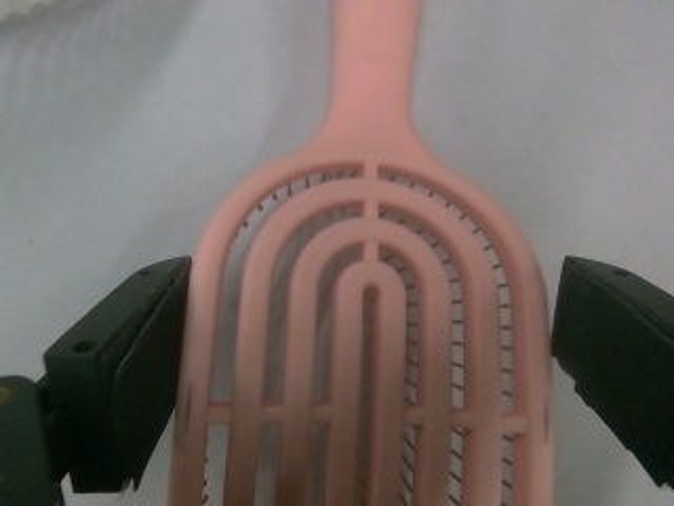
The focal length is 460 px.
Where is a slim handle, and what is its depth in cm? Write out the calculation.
Position in the image: (375, 24)
Endpoints: (336, 61), (412, 66)
Size in the image = sqrt((412 - 336)**2 + (66 - 61)**2) = 76 px
Actual size ~ 1.7 cm
Distance from the camera = focal length * actual size / size in the image = 460 * 1.7 / 76 = 10.3 cm
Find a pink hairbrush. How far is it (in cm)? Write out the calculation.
Position in the image: (363, 399)
Endpoints: (196, 253), (531, 253)
Size in the image = 531 - 196 = 335 px
Actual size ~ 6.2 cm
Distance from the camera = focal length * actual size / size in the image = 460 * 6.2 / 335 = 8.5 cm
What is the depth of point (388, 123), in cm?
9.6
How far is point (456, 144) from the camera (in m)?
0.14
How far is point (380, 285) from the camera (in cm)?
8.4
